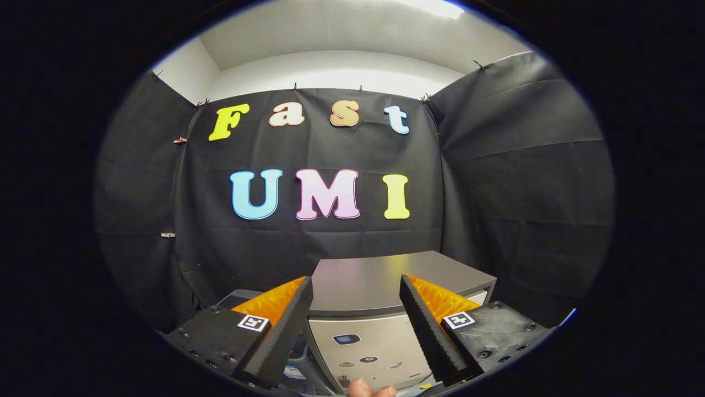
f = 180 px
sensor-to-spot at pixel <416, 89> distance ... 1.158 meters
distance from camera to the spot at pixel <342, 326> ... 0.240 meters
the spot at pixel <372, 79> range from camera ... 1.121 meters
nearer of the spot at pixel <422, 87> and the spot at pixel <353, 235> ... The spot at pixel <353, 235>
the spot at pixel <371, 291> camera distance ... 0.315 meters
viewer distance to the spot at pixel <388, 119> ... 1.103 meters
